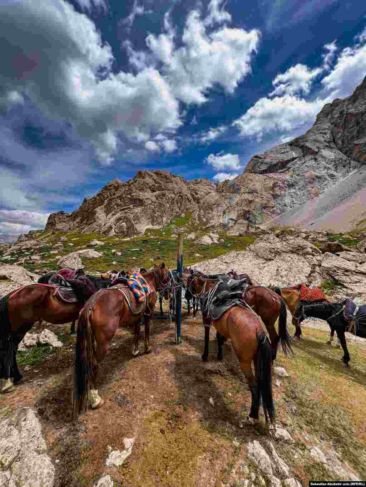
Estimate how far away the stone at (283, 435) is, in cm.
319.9
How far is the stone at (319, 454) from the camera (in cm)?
293.6
